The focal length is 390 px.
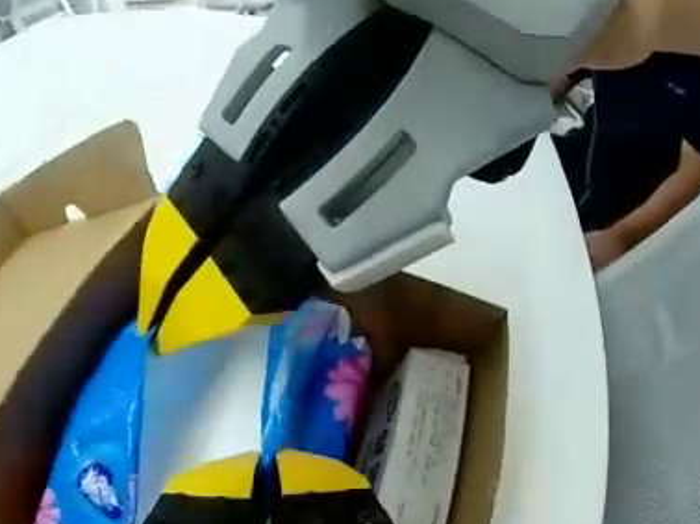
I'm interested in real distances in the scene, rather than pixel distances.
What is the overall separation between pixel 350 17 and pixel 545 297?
27.0cm

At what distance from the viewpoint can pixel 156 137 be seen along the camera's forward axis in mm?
327

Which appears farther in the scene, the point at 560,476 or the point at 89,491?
the point at 560,476

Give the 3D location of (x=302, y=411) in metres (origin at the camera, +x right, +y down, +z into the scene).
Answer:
(-0.015, 0.051, 0.125)

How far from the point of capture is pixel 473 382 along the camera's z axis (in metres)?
0.149

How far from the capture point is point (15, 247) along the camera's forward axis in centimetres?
19.4

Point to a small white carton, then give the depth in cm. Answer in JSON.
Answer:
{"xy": [412, 439], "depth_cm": 12.9}

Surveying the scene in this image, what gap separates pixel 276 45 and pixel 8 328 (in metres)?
0.147

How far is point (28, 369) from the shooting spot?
0.297 ft

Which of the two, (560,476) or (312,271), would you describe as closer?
(312,271)

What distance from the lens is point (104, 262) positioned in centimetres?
12.3

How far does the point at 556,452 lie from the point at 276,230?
22.6cm

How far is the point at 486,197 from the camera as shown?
357 millimetres

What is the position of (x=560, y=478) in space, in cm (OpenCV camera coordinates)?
(13.9, 12.8, 19.1)

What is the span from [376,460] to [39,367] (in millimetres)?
125

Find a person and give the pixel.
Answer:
(662,115)

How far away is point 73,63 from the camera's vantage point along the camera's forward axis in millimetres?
445

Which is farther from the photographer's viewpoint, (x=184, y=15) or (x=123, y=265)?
(x=184, y=15)

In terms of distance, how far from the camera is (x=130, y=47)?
49.7cm
